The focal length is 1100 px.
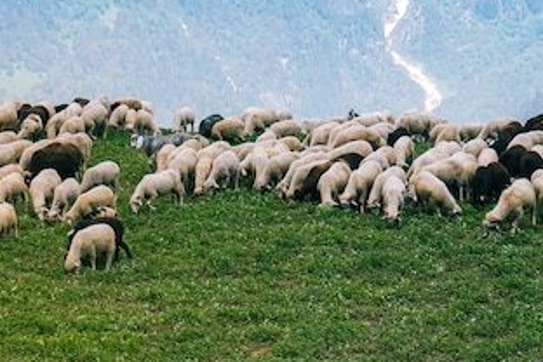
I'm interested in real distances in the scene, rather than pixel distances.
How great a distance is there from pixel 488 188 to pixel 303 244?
553cm

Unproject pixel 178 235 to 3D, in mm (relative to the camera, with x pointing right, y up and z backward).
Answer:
(-2284, -1346, -27033)

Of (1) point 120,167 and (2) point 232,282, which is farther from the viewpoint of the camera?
(1) point 120,167

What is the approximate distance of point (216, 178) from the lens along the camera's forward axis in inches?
1223

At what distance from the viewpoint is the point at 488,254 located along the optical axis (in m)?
24.9

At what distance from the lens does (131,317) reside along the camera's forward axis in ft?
70.8

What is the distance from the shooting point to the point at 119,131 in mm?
39842

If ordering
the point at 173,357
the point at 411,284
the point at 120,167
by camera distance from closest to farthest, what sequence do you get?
the point at 173,357
the point at 411,284
the point at 120,167

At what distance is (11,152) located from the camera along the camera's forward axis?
32908 millimetres

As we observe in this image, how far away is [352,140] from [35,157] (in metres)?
9.74

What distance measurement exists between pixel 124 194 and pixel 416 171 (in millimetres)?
8216

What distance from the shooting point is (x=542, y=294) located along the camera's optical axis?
2253 cm

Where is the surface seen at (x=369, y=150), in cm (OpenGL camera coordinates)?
(287, 89, -3220)

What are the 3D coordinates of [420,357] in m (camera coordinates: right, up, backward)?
(2.76, -3.27, -20.28)

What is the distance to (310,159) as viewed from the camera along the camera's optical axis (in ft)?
102

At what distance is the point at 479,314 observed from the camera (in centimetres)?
2194

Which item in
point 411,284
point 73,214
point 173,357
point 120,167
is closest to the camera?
point 173,357

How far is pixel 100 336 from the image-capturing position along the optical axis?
20391mm

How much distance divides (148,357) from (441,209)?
10831 millimetres

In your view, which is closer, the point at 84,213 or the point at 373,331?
the point at 373,331

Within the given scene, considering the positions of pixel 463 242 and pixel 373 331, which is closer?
pixel 373 331

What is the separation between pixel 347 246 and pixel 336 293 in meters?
2.90

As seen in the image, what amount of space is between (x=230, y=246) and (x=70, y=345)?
6.81 meters
